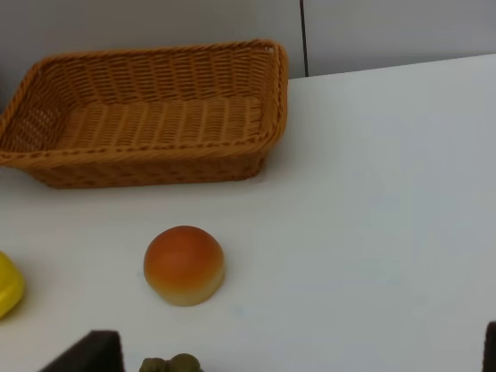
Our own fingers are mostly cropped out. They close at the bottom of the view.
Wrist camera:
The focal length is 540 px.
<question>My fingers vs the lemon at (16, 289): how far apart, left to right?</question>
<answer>Left 22.8 centimetres</answer>
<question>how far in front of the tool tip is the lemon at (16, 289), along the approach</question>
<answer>29.9 centimetres</answer>
